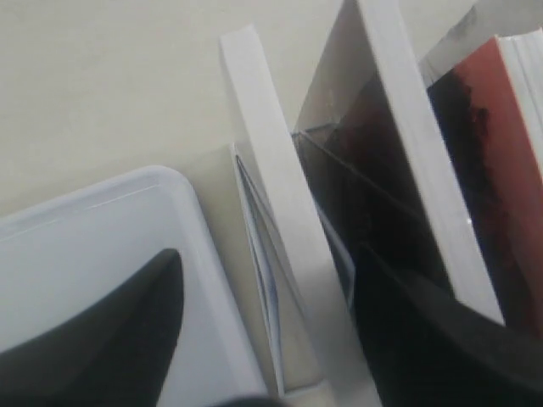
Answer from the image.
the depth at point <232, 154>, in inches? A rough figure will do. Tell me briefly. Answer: The depth of point <232, 154> is 13 in.
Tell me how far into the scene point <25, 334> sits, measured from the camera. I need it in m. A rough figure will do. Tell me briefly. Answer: The estimated depth of point <25, 334> from the camera is 0.30 m.
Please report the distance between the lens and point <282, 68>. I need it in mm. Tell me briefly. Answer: Point <282, 68> appears at a camera distance of 347 mm.
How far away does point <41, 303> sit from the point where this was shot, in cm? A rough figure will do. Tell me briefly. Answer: Point <41, 303> has a depth from the camera of 31 cm.
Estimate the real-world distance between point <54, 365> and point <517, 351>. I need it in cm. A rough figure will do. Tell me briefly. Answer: In the real scene, point <54, 365> and point <517, 351> are separated by 7 cm, point to point.
